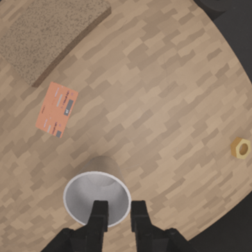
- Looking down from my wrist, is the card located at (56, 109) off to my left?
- Yes.
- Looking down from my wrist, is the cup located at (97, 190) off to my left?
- Yes.
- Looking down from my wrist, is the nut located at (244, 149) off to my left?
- No.
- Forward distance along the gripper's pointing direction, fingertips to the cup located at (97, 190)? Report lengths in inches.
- 6.3 in.
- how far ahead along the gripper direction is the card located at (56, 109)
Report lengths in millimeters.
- 184 mm.
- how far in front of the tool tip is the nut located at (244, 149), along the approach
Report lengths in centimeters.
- 17.7 cm.
